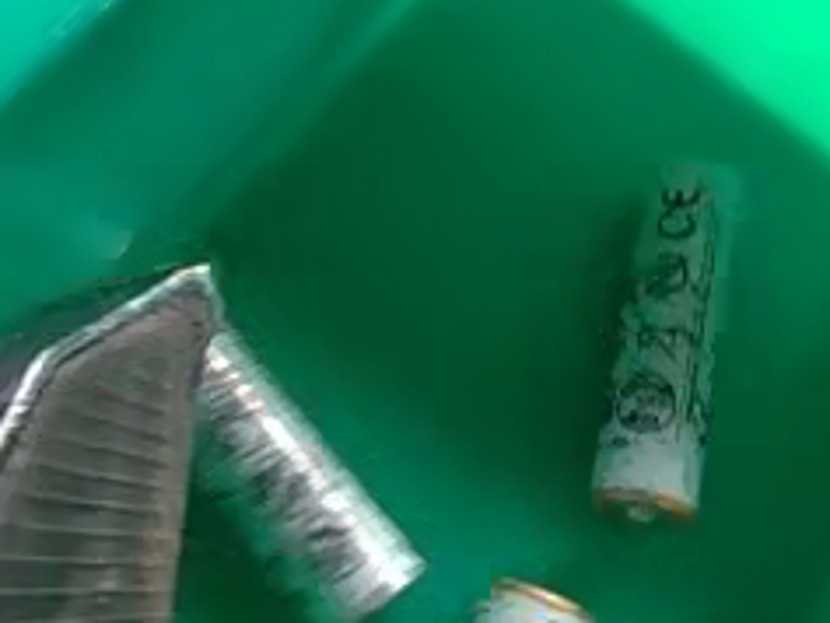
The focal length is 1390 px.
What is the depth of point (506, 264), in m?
0.20
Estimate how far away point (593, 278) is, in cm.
20.8
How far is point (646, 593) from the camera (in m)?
0.19
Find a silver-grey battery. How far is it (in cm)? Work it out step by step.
Pixel: (302, 509)
Endpoints: (237, 523), (328, 447)
Span in pixels = √((328 - 237)² + (523 - 447)²) = 119 px
Real span ≈ 1.5 cm
Distance = focal length · real span / span in pixels = 1390 · 1.5 / 119 = 17.5 cm
